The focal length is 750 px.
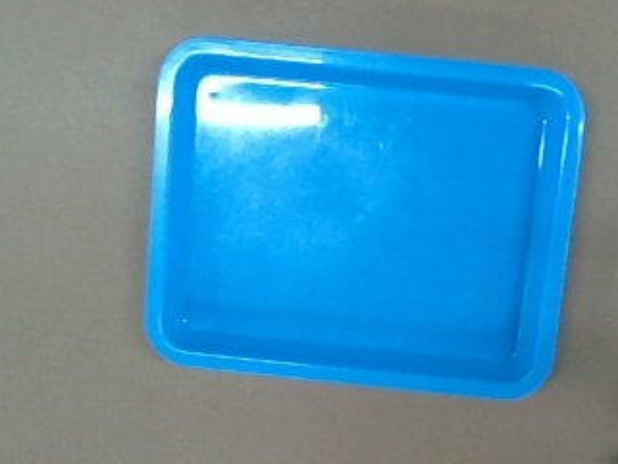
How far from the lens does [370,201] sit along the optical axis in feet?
2.036

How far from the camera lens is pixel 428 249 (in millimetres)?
619

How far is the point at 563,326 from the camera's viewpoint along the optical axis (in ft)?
2.013

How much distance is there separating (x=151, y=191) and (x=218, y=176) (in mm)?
59

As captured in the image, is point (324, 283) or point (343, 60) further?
point (324, 283)

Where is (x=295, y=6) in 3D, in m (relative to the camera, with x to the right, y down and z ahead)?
(-0.010, -0.182, 0.613)

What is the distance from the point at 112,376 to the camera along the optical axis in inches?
26.14

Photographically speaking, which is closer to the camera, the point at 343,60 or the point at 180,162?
the point at 343,60

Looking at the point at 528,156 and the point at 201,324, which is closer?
the point at 528,156

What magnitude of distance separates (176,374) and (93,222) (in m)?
0.148

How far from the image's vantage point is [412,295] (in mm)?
624

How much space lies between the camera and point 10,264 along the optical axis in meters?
0.664

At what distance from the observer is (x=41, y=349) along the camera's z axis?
0.669 meters

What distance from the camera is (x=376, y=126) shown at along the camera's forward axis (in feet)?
2.013

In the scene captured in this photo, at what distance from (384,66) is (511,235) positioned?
174 millimetres

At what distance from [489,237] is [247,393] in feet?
0.813

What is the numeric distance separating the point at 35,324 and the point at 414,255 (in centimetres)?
33.3

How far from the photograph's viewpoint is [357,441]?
645 millimetres

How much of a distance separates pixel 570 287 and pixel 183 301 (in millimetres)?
327

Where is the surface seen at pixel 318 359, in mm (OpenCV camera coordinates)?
(9, 106, 619)

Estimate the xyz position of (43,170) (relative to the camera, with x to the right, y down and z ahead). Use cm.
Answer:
(-22.1, -5.1, 65.2)
